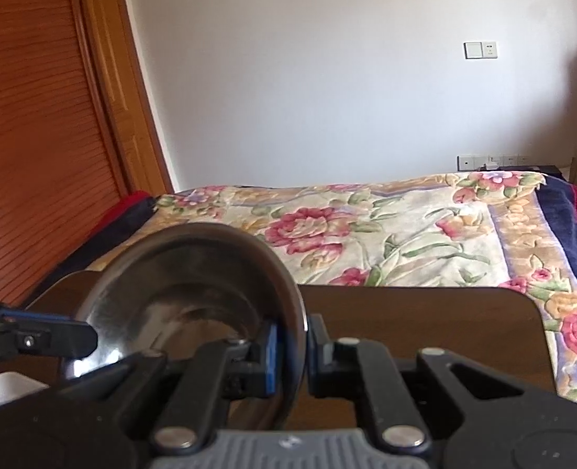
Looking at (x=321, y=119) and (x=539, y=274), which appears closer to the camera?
(x=539, y=274)

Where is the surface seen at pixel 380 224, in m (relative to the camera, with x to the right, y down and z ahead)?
(0.267, -0.028, 1.107)

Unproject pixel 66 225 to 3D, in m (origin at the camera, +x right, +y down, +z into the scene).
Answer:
(-0.735, -0.030, 1.140)

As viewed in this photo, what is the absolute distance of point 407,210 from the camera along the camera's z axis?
1154mm

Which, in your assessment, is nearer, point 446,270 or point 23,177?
point 446,270

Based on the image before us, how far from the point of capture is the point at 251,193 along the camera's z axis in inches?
59.67

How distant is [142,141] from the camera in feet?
7.267

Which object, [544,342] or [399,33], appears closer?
[544,342]

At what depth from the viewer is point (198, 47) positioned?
2.047 meters

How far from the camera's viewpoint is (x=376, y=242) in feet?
3.390

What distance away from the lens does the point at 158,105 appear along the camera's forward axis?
230.7 cm

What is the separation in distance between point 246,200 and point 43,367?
113.2cm

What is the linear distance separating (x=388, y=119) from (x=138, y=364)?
2.032 meters

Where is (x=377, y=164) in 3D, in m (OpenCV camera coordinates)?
(0.486, -0.381, 2.067)

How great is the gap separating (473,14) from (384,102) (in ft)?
2.226

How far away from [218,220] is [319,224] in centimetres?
36.9

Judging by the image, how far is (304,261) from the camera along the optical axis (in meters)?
1.010

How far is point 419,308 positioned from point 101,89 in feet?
4.396

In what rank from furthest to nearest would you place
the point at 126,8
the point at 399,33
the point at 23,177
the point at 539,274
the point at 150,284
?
the point at 126,8
the point at 399,33
the point at 23,177
the point at 539,274
the point at 150,284

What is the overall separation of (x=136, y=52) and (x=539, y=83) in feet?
7.588

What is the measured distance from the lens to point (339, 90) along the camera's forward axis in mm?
1944

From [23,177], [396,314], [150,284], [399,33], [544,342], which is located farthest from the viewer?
[399,33]

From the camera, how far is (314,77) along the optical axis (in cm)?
194.8
